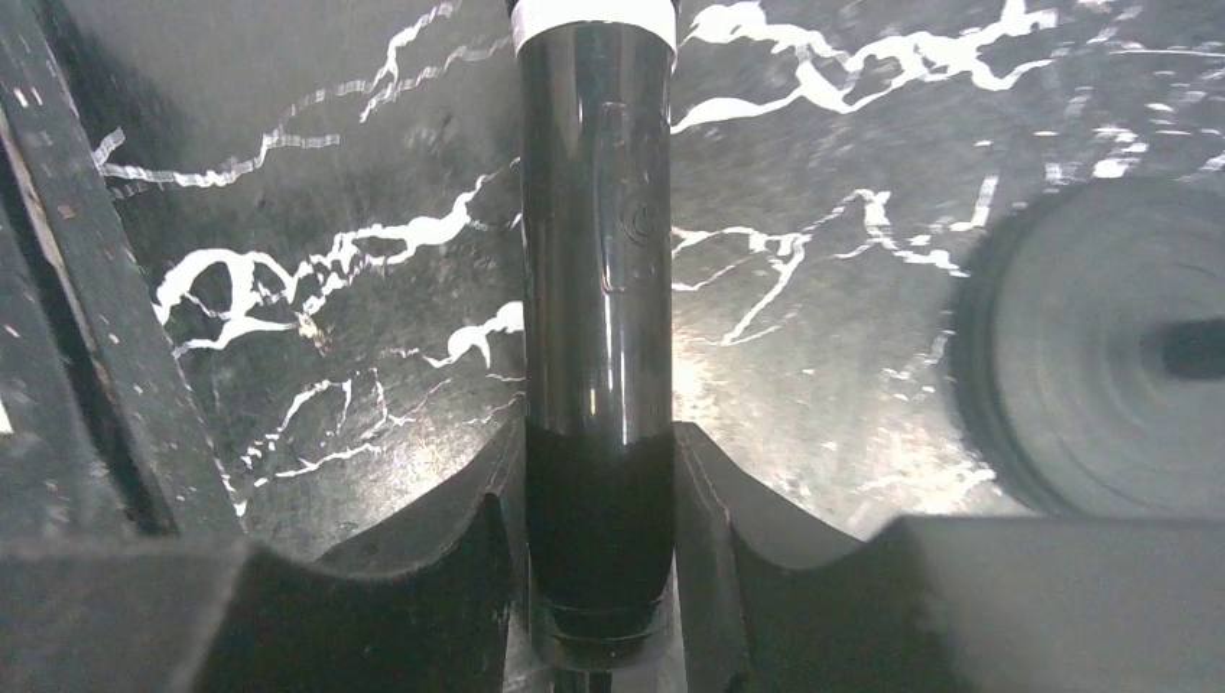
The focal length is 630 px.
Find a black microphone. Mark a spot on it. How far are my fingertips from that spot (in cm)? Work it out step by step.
Where the fingertips would meet: pixel (605, 433), depth ≈ 14.9 cm
Black microphone: pixel (592, 44), depth ≈ 12.3 cm
Ahead = object depth - fingertip depth = 12.3 - 14.9 = -2.6 cm
Right of the fingertips ≈ -0.2 cm
Down from the fingertips ≈ -8.0 cm
Distance = √(ahead² + right² + down²) = √((-2.6)² + (-0.2)² + (-8.0)²) = 8.4 cm
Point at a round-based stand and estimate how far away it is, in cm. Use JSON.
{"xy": [1087, 357], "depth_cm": 17.8}
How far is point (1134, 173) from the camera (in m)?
0.200
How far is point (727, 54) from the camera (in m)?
0.190
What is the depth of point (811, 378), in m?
0.186
